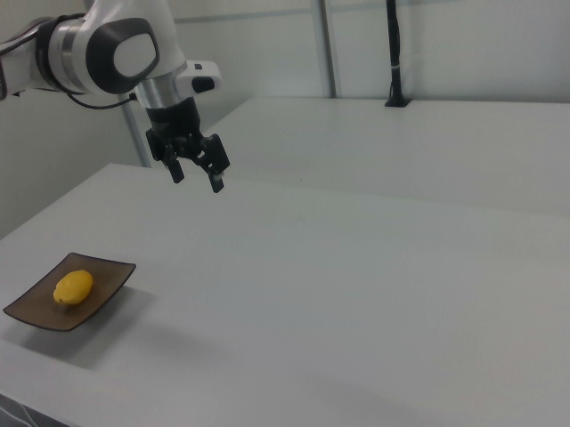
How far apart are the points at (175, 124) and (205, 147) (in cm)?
5.7
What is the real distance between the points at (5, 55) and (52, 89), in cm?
7.7
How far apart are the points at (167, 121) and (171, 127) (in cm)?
1.1
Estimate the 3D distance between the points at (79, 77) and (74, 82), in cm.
1.8
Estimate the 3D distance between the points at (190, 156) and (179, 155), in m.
0.034
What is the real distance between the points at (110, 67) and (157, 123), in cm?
15.9
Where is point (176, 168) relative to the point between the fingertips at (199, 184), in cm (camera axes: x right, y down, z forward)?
-4.0, -2.8, 0.9
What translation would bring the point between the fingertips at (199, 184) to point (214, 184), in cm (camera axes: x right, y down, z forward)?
3.2, 0.2, -4.2
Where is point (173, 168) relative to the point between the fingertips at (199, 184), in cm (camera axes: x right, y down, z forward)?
-4.5, -2.8, 0.2
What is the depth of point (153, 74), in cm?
76.5
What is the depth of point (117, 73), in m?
0.682
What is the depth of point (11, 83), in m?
0.689
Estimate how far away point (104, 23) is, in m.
0.677
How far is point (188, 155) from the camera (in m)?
0.867
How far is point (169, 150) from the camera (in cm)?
88.7
